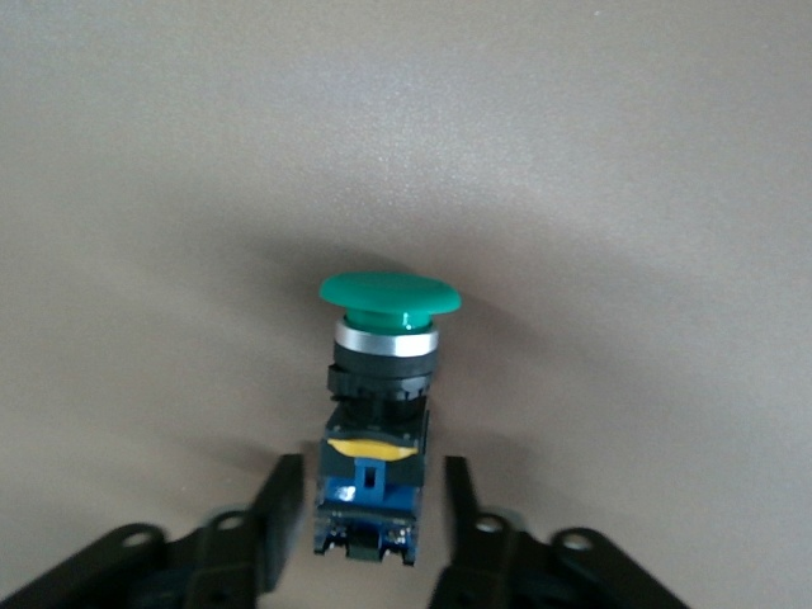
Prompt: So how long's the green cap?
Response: 0.034 m.

